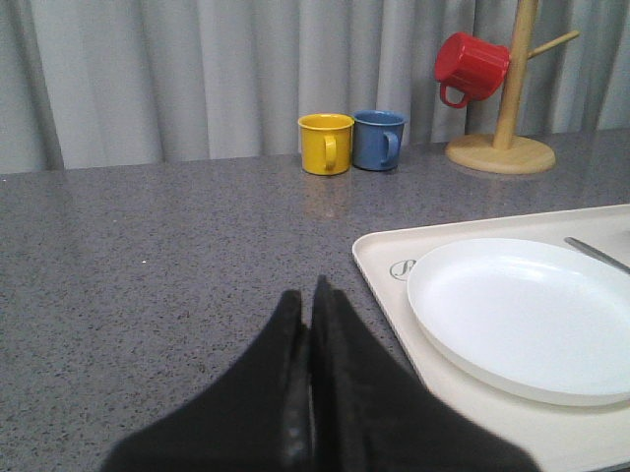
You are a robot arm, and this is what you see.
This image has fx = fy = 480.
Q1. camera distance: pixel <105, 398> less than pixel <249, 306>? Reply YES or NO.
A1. YES

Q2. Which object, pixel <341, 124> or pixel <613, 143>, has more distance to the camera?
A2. pixel <613, 143>

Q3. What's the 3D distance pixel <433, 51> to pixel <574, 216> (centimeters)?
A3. 34.5 cm

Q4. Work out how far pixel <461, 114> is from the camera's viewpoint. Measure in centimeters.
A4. 77.8 cm

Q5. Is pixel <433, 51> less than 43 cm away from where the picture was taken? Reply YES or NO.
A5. NO

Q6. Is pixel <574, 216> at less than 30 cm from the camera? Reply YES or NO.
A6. NO

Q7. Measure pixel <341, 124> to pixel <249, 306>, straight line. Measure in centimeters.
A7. 35.8 cm

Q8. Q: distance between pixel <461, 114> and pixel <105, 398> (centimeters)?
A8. 65.7 cm

